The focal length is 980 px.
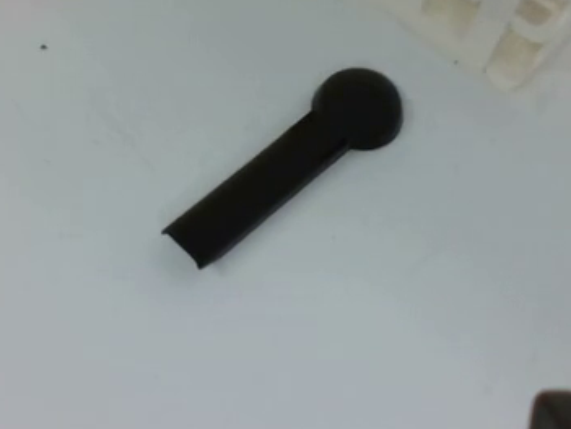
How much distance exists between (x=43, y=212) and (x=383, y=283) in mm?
157

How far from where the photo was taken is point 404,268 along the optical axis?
454 mm

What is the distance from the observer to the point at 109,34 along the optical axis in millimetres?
493

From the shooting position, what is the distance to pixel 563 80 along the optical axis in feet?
1.73

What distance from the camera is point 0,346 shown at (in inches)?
15.79

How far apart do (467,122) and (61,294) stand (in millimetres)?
221

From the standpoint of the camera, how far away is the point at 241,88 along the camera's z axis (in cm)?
49.0

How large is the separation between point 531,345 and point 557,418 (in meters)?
0.35

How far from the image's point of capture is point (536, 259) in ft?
1.54

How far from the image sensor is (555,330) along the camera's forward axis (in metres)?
0.45

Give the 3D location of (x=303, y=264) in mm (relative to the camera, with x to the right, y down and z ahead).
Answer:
(8, 22, 446)

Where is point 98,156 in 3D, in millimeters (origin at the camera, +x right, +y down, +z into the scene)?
(-88, -27, 455)

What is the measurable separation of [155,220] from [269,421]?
0.10m

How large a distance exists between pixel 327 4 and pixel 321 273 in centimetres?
16.2

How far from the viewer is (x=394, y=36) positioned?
1.713 feet

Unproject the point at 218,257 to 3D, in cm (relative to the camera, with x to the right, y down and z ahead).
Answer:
(-2.9, 1.9, 42.9)

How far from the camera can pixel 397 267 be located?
0.45 metres

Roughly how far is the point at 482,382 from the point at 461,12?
18.5 centimetres
